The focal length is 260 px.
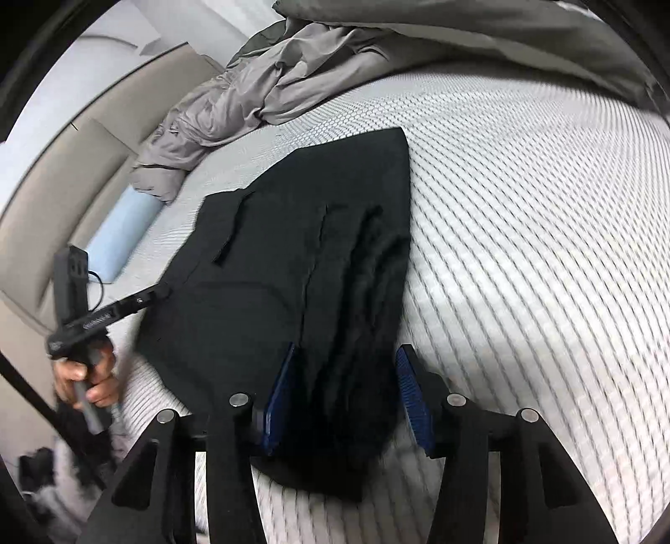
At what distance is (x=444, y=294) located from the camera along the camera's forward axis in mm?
150

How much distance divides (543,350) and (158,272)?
1.839 ft

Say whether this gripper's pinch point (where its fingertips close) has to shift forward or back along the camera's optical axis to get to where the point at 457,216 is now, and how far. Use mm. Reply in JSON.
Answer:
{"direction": "forward", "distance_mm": 46}

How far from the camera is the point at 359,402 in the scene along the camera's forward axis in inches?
4.82

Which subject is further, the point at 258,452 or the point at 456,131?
the point at 456,131

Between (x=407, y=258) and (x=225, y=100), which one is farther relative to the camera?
(x=225, y=100)

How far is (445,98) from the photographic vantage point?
28.6 cm

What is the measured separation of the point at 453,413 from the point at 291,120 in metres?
0.64

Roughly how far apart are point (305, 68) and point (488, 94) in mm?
413

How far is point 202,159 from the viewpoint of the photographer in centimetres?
71.8

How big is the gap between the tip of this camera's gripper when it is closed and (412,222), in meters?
0.12

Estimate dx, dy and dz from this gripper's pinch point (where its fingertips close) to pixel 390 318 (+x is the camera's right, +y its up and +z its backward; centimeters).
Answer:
(2.7, 1.4, -1.6)

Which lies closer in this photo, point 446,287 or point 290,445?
point 290,445

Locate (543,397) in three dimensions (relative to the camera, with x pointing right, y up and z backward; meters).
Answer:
(0.106, -0.062, -0.092)

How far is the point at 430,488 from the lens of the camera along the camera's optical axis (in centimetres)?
9.2

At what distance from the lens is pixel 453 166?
20.4 cm

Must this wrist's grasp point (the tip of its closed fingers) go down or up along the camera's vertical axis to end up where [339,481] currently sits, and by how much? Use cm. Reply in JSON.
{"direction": "down", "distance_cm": 7.5}

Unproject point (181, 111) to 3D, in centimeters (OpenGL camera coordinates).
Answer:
(-62.5, 65.2, -68.0)

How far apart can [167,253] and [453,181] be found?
0.51 m

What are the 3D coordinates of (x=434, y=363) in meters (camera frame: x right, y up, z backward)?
(0.052, -0.047, -0.131)

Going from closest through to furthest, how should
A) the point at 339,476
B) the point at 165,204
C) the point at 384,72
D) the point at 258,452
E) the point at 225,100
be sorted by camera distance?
the point at 258,452 < the point at 339,476 < the point at 384,72 < the point at 225,100 < the point at 165,204

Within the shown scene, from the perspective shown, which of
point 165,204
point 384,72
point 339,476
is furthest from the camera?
point 165,204

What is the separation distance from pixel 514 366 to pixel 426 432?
0.08m

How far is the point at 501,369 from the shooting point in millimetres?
112

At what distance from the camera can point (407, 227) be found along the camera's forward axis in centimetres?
17.7

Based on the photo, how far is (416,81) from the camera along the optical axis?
372mm

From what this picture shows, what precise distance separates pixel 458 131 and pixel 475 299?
208 mm
